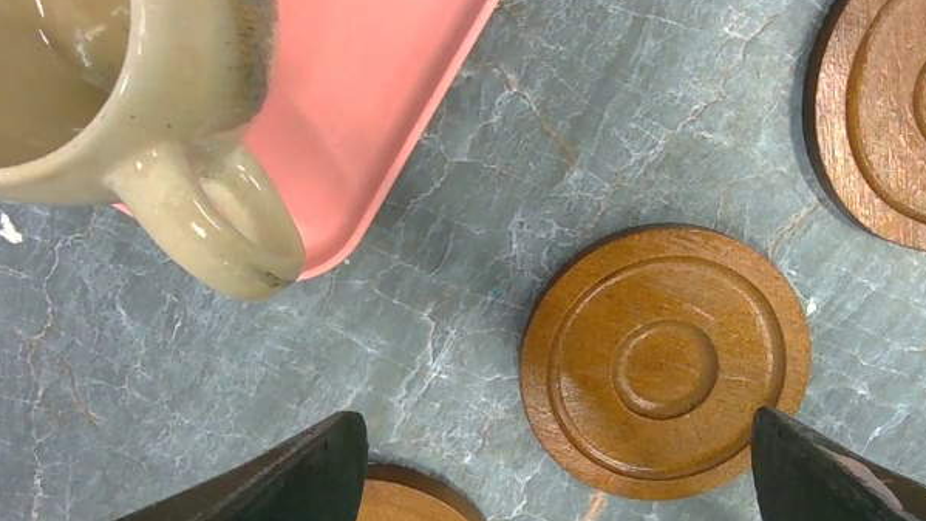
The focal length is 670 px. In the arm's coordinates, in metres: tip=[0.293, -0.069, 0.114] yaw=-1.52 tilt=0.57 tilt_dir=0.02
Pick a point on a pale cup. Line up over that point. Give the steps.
Pale cup: pixel (68, 76)
Going straight down, the gripper lands at: (551, 311)
Offset right in the image ≈ -0.150 m
Offset up in the image ≈ 0.080 m
Image right, in the arm's axes = (cos(yaw), sin(yaw)) = (cos(-1.52), sin(-1.52)) = (0.051, -0.999)
Image up, in the arm's axes = (-sin(yaw), cos(yaw)) = (0.999, 0.051)
Move = offset right × image right + offset up × image up = -0.150 × (0.051, -0.999) + 0.080 × (0.999, 0.051) = (0.072, 0.154) m
Goal = tip + move = (0.293, -0.069) + (0.072, 0.154) = (0.365, 0.085) m
Length of the move = √(0.072² + 0.154²) = 0.170 m
Lined up to begin with (within 0.02 m)? 0.170 ≥ 0.02, so no
